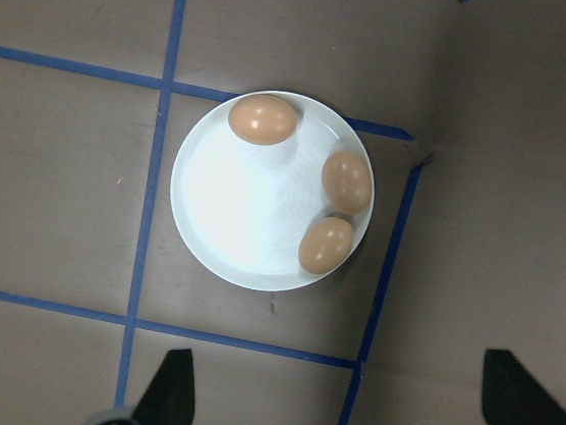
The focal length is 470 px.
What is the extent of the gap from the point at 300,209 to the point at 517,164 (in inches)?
7.92

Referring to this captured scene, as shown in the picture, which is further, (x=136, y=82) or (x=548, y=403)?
(x=136, y=82)

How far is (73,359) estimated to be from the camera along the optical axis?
0.491m

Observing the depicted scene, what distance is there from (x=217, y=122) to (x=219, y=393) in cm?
27.9

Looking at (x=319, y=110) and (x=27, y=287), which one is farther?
(x=27, y=287)

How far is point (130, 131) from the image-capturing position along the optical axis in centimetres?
43.4

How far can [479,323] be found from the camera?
463 mm

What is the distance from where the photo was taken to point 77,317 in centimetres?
48.0

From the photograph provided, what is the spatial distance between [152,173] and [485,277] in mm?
331

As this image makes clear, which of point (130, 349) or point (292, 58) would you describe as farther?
point (130, 349)

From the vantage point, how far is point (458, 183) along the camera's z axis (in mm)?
431

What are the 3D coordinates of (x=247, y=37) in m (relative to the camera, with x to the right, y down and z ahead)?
(-0.031, -0.153, 0.410)

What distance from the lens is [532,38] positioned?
0.399 meters

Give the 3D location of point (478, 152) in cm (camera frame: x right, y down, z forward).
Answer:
(17.8, -5.4, 42.4)

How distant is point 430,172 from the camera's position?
0.430 metres

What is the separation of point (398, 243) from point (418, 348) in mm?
113

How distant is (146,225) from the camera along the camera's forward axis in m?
0.453

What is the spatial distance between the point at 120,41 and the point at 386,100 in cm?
24.0

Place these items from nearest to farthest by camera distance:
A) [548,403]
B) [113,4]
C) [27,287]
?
[548,403], [113,4], [27,287]

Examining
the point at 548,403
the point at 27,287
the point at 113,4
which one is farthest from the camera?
the point at 27,287

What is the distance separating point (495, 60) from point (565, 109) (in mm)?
78

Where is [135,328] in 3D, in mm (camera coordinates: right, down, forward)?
(-148, 117, 479)

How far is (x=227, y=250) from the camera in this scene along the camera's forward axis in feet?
1.482
